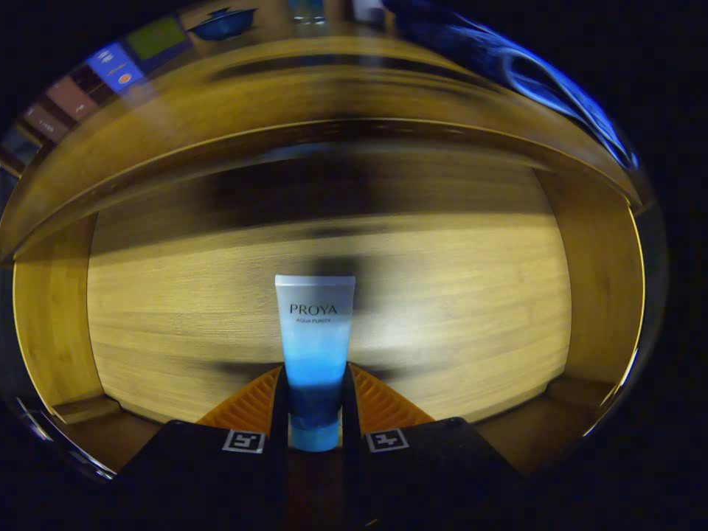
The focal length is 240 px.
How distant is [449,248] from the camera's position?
0.142 meters

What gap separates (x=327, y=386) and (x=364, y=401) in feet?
0.074

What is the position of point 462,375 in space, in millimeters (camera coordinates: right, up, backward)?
(77, -83, -137)

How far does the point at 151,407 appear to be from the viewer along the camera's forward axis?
0.381 feet

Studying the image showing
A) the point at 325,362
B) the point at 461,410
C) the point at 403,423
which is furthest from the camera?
the point at 461,410

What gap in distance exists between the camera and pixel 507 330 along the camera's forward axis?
14.1 cm

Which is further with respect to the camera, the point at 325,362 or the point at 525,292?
the point at 525,292

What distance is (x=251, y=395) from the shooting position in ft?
0.310

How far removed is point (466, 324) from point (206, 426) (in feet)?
0.496

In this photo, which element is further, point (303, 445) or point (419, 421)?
point (303, 445)

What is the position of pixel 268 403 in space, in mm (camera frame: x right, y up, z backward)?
(-38, -75, -91)

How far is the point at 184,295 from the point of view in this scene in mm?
128

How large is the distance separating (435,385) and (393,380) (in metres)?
0.031

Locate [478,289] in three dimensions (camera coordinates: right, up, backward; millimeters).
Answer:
(81, -16, -141)

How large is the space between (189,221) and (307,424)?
0.544 ft

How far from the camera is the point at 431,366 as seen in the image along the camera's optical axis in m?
0.136

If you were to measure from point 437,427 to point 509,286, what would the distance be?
0.121 metres

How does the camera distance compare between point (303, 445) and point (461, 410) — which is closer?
point (303, 445)

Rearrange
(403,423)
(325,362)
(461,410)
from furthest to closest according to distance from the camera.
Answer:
(461,410), (325,362), (403,423)

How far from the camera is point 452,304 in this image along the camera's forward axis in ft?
0.457

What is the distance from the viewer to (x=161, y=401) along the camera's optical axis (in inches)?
4.66

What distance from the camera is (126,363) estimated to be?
117 mm

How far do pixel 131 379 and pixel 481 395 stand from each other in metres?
0.289
